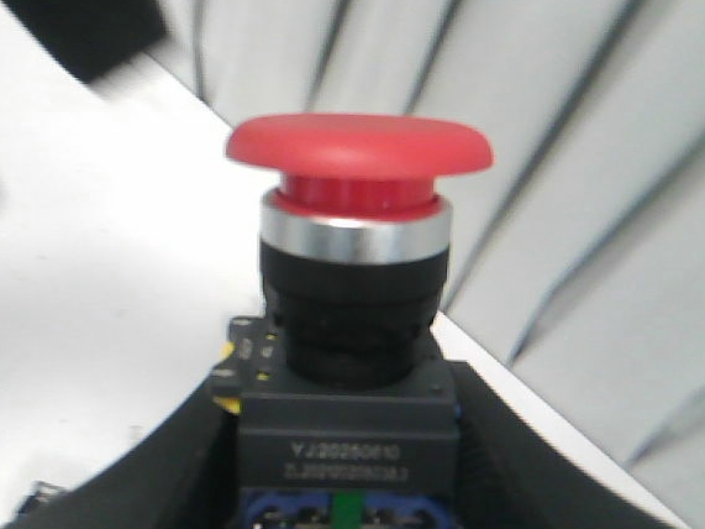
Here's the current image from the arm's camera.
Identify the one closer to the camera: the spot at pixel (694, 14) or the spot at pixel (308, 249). The spot at pixel (308, 249)
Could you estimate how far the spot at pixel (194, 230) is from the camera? 524 millimetres
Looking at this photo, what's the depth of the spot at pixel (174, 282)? 478 millimetres
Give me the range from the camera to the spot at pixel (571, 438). 549 millimetres
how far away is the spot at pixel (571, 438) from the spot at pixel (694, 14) 355 millimetres
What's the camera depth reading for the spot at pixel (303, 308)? 86 millimetres
